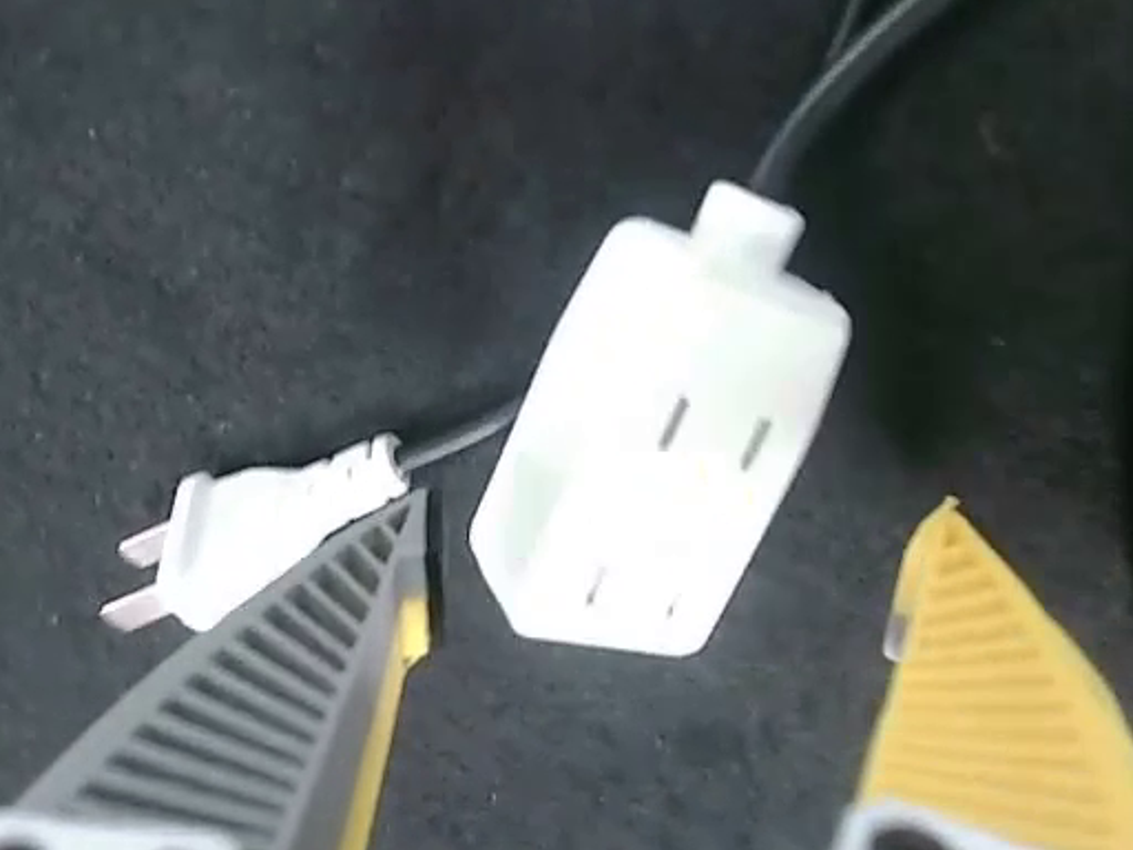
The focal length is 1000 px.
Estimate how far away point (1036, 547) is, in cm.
13.1
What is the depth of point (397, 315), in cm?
14.9
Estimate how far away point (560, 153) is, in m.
0.136
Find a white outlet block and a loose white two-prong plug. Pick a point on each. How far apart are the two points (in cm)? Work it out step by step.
White outlet block: pixel (658, 434), depth ~ 11.3 cm
Loose white two-prong plug: pixel (251, 525), depth ~ 14.8 cm
Offset in the image plane ~ 5.6 cm
Depth offset = 14.8 - 11.3 = 3.5 cm
Total distance = sqrt(offset in the image plane**2 + depth offset**2) = sqrt(5.6**2 + 3.5**2) = 6.6 cm
